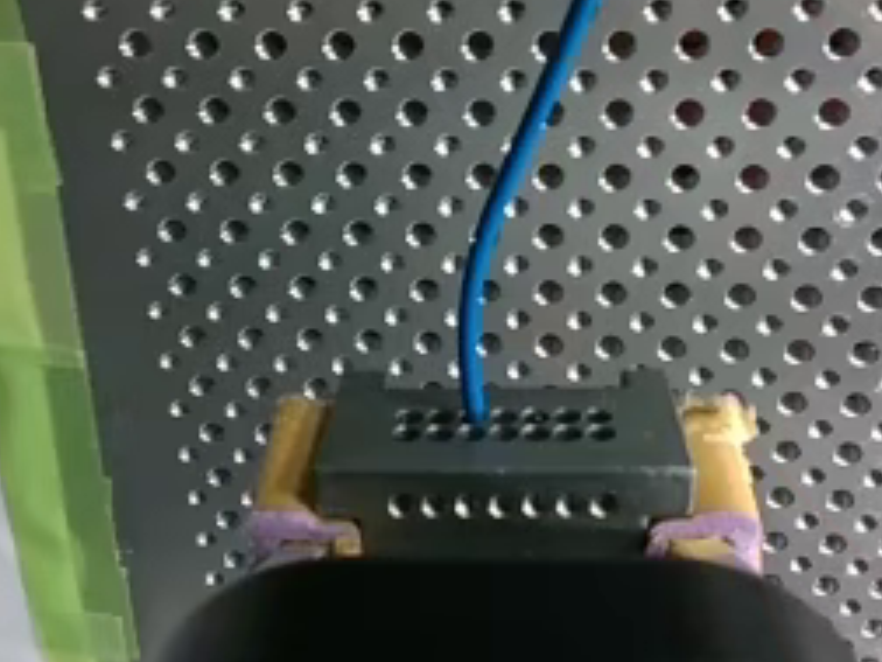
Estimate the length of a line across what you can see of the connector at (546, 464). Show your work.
Actual size ≈ 4.0 cm
Opposite edges: (313, 464), (691, 464)
Size in the image = 691 - 313 = 378 px
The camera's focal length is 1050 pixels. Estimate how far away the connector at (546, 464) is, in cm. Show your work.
Depth = focal length · actual size / size in the image = 1050 · 4.0 / 378 = 11.1 cm
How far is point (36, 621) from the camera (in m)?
0.432
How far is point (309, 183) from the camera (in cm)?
32.4
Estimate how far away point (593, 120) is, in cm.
30.6
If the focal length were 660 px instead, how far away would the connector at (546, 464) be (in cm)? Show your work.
Depth = focal length · actual size / size in the image = 660 · 4.0 / 378 = 7.0 cm
